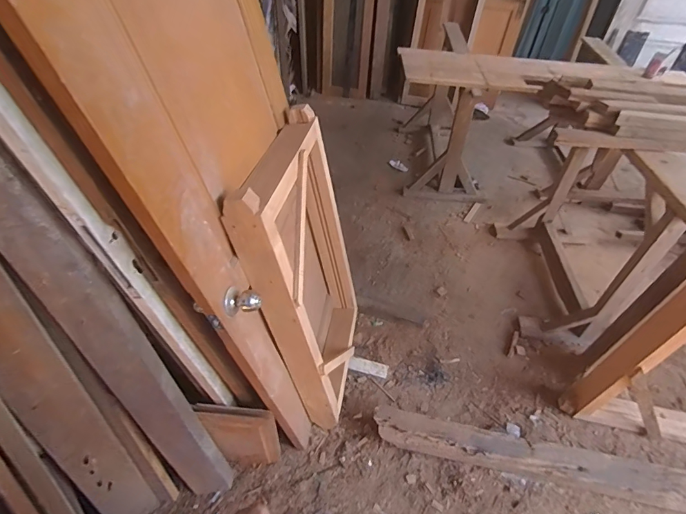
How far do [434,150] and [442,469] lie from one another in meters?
2.104

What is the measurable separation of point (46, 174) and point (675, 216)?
5.641 ft

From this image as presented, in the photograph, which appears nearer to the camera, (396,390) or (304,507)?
(304,507)

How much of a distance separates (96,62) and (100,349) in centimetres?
63.8

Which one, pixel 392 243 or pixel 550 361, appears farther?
pixel 392 243

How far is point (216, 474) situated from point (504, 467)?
3.179ft

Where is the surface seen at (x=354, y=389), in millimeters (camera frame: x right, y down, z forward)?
(49, 542, 1591)

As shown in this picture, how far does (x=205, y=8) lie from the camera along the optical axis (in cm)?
87.5

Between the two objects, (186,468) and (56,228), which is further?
(186,468)

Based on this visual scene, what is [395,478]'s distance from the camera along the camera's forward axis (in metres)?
1.358

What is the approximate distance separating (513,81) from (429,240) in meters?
0.946

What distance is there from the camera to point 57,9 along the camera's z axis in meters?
0.490

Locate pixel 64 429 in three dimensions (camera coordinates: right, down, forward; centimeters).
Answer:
(-69.8, 43.4, 97.6)

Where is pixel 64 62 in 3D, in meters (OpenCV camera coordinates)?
(-0.366, -0.256, 0.510)

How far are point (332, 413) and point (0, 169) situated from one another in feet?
3.762

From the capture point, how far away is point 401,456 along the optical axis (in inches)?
55.77

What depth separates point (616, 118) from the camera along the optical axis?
54.36 inches

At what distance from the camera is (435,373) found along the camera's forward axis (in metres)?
1.665

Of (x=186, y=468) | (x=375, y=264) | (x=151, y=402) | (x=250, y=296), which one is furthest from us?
(x=375, y=264)

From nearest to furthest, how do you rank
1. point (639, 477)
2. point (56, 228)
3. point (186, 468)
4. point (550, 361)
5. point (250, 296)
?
point (56, 228), point (250, 296), point (186, 468), point (639, 477), point (550, 361)

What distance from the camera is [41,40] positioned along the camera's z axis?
47.9 cm

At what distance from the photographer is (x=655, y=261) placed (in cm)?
140.0

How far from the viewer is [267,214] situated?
2.927 ft
